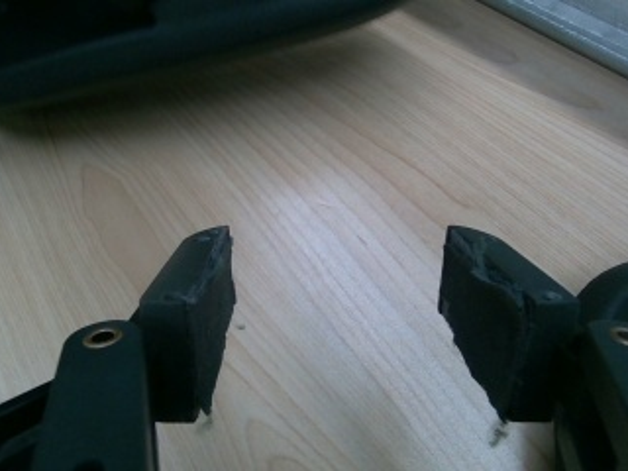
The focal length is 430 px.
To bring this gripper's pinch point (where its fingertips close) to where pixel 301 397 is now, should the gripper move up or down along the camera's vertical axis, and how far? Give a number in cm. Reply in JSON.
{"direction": "down", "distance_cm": 5.4}

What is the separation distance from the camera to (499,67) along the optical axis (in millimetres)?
237

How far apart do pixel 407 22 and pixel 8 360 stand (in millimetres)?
274

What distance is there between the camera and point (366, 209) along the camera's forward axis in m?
0.198

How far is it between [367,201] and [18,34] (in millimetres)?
198

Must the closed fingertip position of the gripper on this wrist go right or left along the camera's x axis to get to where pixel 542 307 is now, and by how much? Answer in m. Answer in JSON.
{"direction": "right", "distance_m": 0.031}

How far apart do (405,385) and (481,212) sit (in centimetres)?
8.5

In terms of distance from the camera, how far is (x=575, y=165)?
0.661 feet

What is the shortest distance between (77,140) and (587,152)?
263 mm

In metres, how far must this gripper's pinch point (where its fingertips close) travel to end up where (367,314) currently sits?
0.067

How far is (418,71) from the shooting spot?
24.0 centimetres

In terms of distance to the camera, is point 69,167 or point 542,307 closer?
point 542,307

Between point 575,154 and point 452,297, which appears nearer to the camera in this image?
point 452,297

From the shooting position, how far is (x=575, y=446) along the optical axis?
6.5 cm

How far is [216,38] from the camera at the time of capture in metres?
0.176

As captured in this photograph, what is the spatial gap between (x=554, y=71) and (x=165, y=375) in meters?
0.251

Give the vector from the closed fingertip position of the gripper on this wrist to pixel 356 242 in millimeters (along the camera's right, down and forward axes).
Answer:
(13, -3, 77)

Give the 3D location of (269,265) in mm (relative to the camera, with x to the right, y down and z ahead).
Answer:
(-19, 13, 186)

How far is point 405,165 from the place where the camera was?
0.208 metres

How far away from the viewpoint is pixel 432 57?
245 millimetres

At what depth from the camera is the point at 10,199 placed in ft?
0.707

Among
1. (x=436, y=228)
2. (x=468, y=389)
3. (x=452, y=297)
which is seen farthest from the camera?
(x=436, y=228)

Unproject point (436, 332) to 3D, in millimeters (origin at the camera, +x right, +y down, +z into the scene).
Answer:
(48, 38, 167)

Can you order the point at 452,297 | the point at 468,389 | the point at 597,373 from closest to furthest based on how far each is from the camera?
the point at 597,373 → the point at 452,297 → the point at 468,389

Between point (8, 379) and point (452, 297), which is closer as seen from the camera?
point (452, 297)

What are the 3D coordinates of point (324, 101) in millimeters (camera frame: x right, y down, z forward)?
(6, -74, 234)

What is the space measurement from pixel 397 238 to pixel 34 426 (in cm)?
15.2
